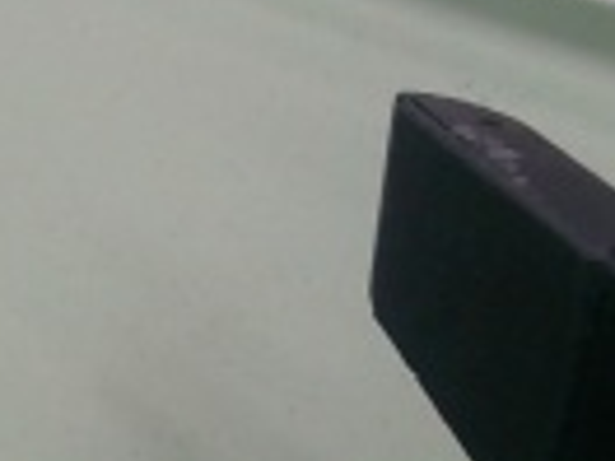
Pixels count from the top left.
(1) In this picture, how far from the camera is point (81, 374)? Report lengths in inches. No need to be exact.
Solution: 6in
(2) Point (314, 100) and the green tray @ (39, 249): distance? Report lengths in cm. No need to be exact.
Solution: 6cm
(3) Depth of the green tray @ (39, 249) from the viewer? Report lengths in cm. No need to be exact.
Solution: 18cm
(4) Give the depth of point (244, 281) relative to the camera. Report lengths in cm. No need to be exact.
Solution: 17cm
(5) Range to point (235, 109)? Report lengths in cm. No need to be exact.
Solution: 20cm
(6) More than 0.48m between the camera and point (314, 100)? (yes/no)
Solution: No
